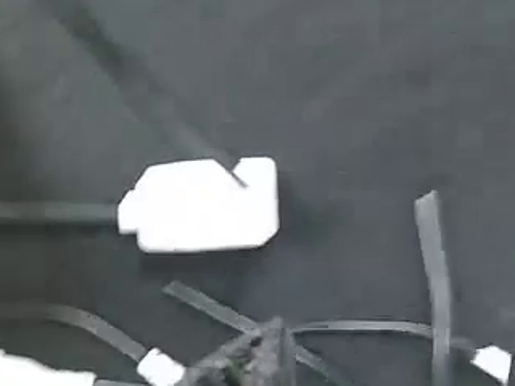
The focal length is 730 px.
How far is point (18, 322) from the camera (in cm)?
28.4
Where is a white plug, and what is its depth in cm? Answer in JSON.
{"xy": [187, 206], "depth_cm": 27.3}
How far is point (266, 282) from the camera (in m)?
0.298
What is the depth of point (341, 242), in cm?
30.3
